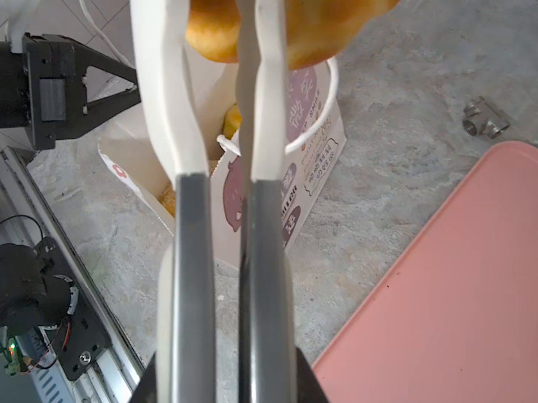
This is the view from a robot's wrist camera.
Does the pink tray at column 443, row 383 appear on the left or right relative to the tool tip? Right
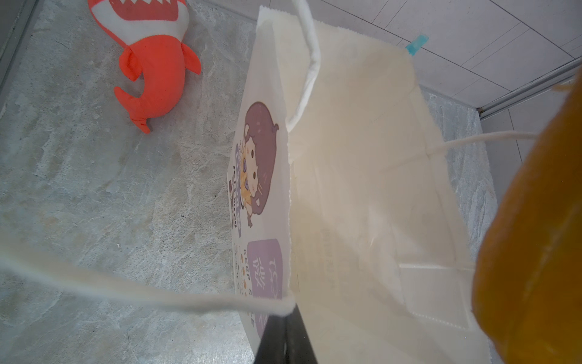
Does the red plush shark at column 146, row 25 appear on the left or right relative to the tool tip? Left
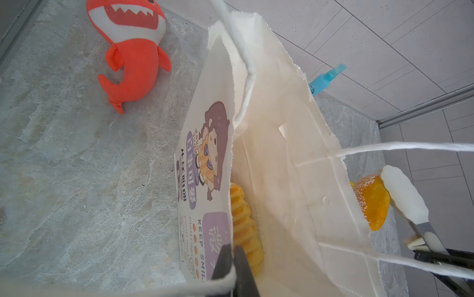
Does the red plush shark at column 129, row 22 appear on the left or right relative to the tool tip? Left
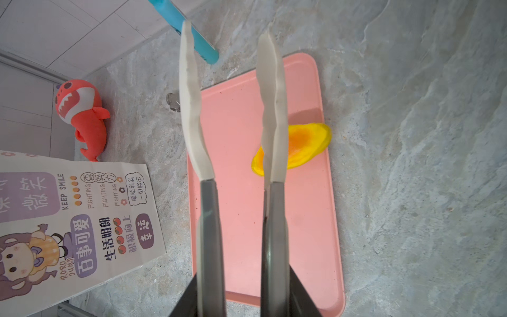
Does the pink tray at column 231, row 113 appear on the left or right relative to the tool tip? Left
